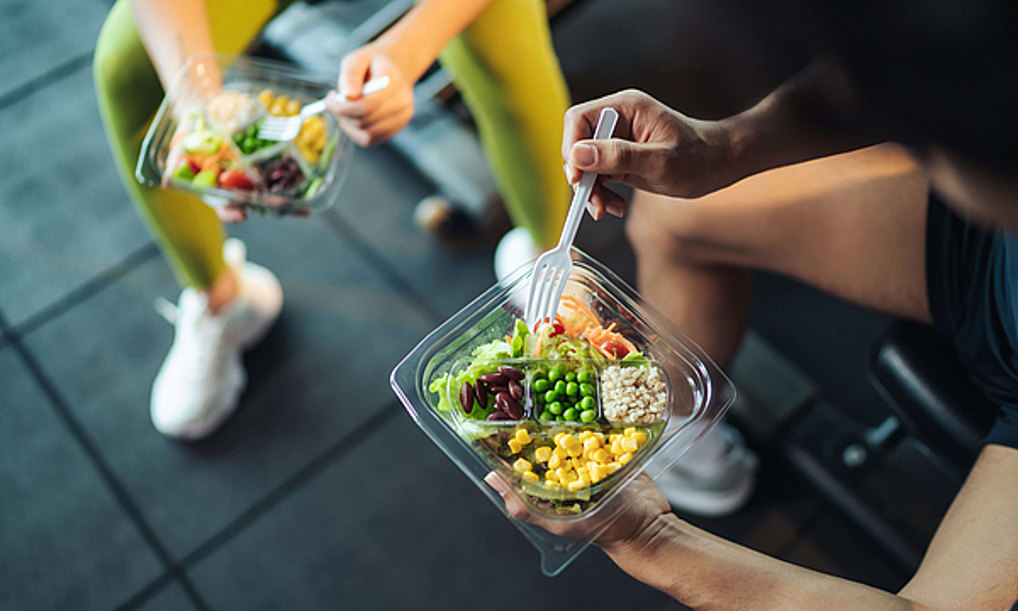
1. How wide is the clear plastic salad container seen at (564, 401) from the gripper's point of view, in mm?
202 mm
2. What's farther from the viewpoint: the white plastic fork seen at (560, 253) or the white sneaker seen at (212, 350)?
the white sneaker
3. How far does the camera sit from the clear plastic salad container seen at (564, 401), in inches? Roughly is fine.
21 in
